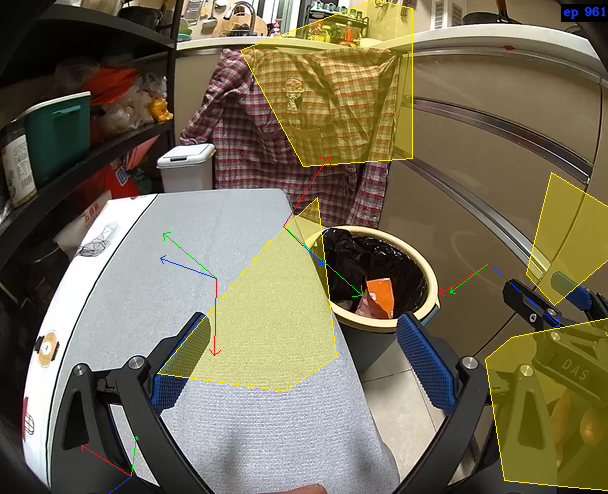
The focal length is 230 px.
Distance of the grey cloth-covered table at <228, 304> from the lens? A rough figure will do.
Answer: About 12in.
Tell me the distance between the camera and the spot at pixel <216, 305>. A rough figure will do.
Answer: About 11in.
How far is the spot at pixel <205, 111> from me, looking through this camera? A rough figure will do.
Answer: About 31in.
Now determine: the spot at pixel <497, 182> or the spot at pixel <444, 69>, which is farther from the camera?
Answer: The spot at pixel <444, 69>.
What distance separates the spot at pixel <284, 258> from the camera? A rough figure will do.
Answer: About 15in.
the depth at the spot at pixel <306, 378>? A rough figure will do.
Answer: About 9in.
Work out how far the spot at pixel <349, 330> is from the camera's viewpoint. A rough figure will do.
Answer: About 15in.
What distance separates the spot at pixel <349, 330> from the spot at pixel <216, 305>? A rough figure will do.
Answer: About 9in.
